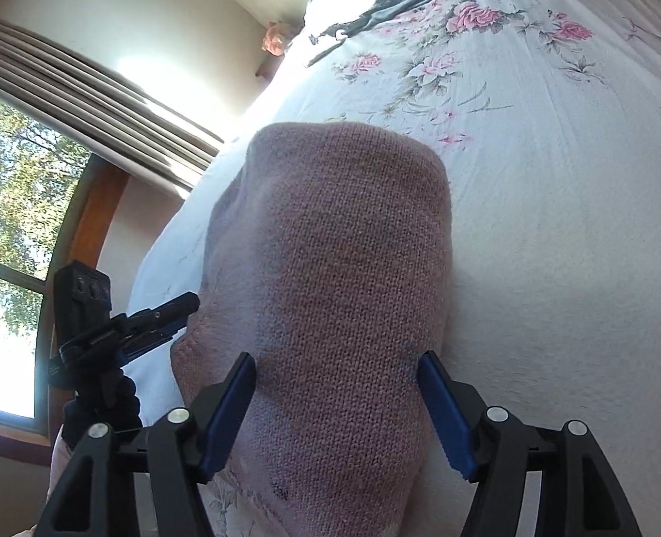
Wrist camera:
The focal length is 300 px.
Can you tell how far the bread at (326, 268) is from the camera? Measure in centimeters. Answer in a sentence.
The camera can't see the bread from here.
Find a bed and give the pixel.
(578, 263)
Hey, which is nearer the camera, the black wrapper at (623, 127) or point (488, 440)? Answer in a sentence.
I can't spot any black wrapper.
